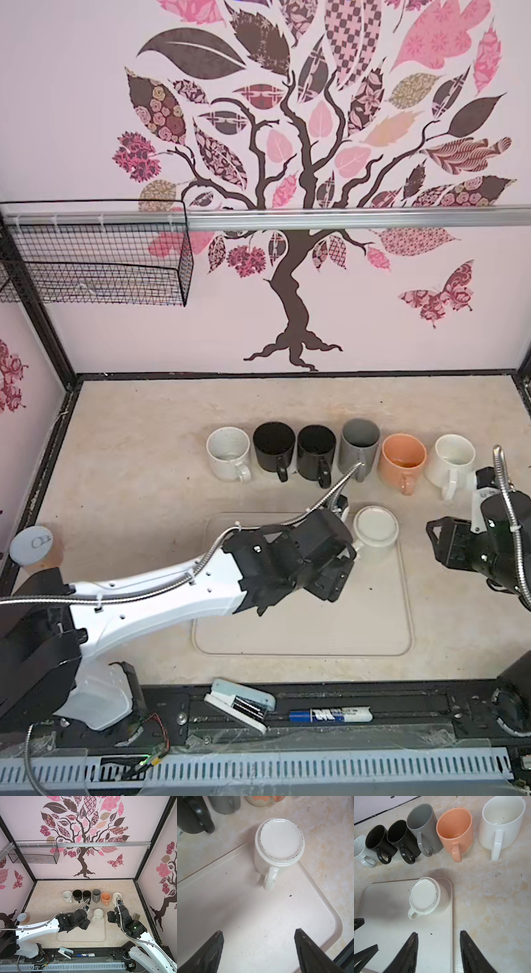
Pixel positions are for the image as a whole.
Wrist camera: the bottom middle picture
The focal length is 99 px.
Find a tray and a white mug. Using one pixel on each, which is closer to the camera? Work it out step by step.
Tray: at (222, 918), depth ≈ 20.3 cm
White mug: at (281, 840), depth ≈ 15.5 cm
Compare the depths: 15.5 < 20.3
Answer: white mug
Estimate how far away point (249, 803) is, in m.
0.26
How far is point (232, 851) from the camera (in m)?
0.22
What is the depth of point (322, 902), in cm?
22.4
